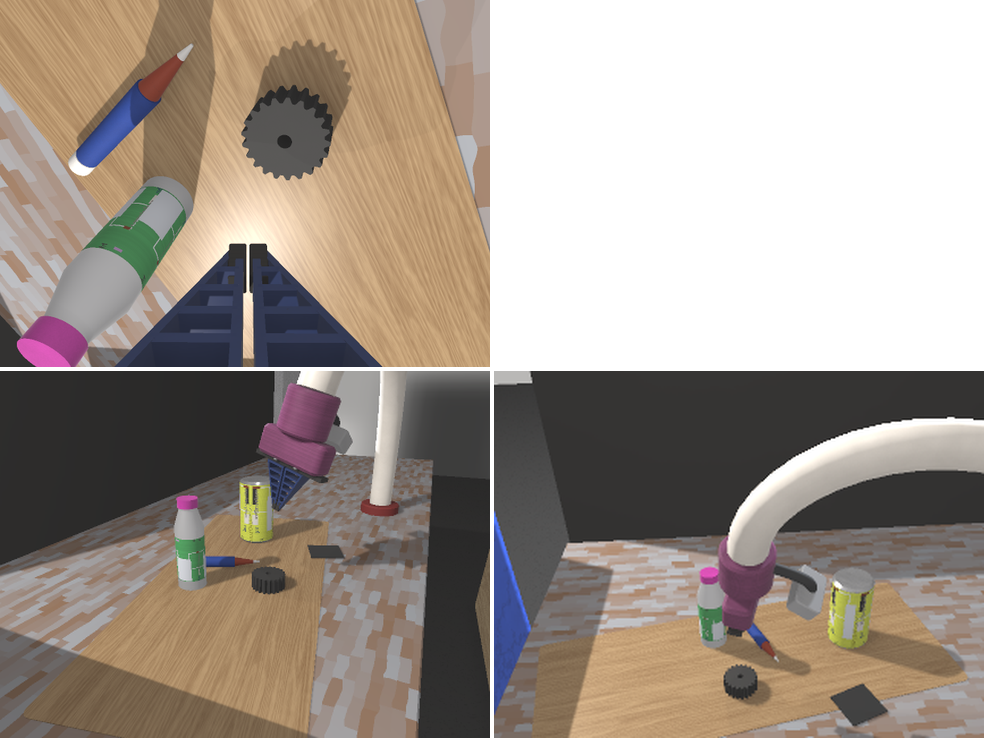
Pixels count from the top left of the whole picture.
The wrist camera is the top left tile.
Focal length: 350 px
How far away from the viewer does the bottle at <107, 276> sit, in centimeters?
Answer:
19.1 cm
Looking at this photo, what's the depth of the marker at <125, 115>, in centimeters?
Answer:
22.8 cm
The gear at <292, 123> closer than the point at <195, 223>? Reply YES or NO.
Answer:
YES
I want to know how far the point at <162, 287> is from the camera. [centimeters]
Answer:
34.7 cm
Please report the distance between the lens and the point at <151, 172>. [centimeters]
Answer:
27.1 cm
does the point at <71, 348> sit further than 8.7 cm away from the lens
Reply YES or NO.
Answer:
YES
